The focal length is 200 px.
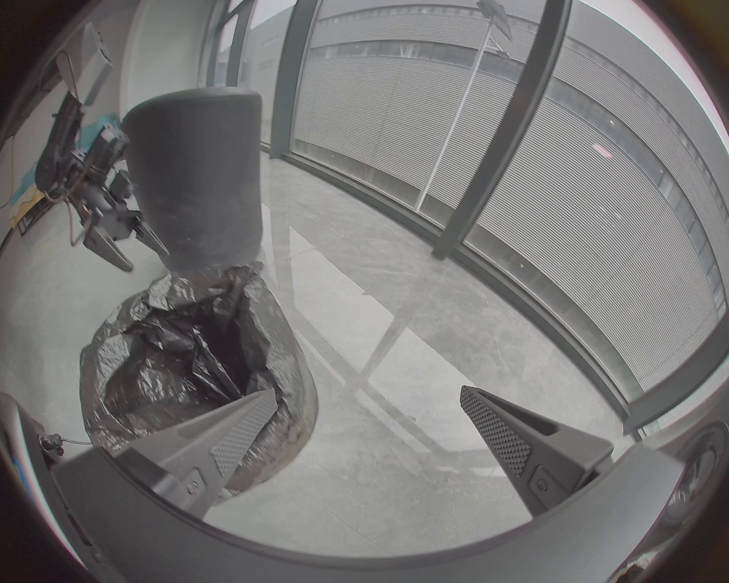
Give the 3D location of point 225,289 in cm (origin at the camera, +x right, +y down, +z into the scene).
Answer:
(-14.7, -0.3, 18.1)

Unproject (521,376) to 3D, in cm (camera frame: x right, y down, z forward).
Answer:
(48.4, 25.9, 47.0)

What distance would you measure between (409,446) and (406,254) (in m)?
0.632

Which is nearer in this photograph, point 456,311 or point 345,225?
point 456,311

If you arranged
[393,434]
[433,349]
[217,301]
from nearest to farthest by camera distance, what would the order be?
[217,301] → [393,434] → [433,349]

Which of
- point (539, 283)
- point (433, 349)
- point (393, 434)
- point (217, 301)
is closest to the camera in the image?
point (217, 301)

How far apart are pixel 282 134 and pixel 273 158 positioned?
0.207 metres

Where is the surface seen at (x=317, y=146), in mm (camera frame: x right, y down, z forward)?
(-319, -992, 1120)

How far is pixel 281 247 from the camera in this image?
0.619 m

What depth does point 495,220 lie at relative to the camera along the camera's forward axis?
69.2 cm

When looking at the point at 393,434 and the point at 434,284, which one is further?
the point at 434,284

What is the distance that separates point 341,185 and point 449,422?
1197mm

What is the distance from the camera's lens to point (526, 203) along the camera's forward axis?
0.577 meters

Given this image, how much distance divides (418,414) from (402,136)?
108.0 centimetres

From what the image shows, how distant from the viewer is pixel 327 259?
0.627 meters

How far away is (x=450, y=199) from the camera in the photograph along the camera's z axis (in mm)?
786

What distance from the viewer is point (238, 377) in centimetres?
21.2

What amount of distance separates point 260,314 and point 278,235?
1.902ft

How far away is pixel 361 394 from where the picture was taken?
1.217 feet

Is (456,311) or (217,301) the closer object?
(217,301)

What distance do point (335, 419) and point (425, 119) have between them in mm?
1101

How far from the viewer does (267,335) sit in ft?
0.520

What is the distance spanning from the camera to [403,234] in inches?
34.17
